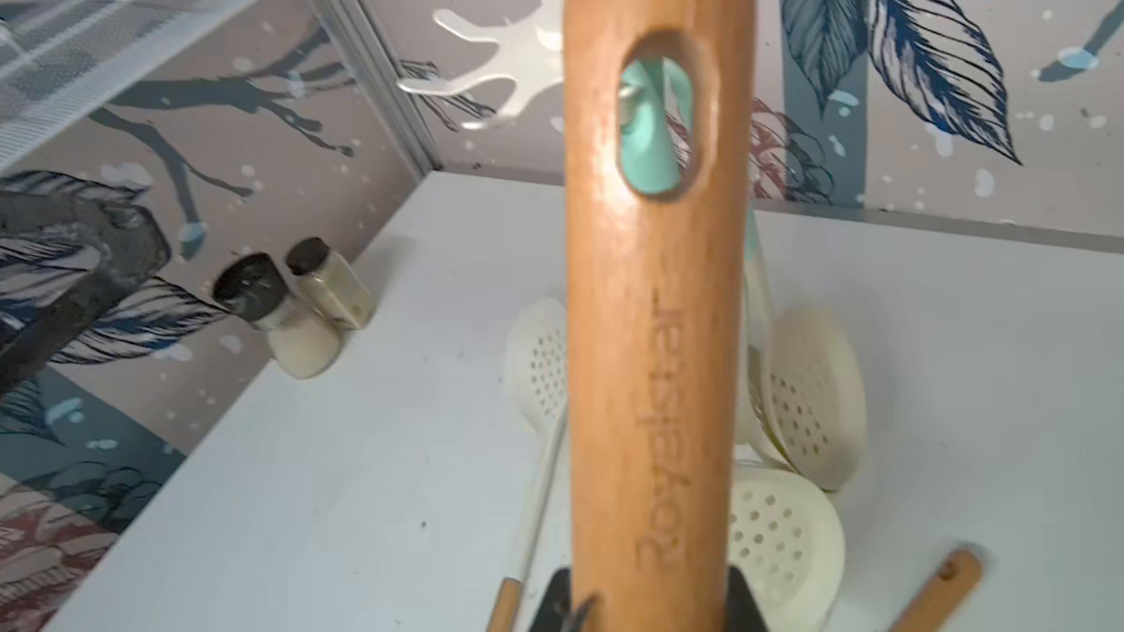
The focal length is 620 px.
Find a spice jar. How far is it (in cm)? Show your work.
Position in the image: (254, 292)
Edge pixels: (230, 266), (329, 365)
Size in pixels = sqrt((329 - 230)**2 + (365 - 266)**2) = 140 px
Actual size ~ 13.9 cm
Distance from the camera = focal length * actual size / size in pixels = 620 * 13.9 / 140 = 61.6 cm
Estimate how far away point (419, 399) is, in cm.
62.6
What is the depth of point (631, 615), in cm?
7.3
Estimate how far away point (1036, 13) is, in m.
0.512
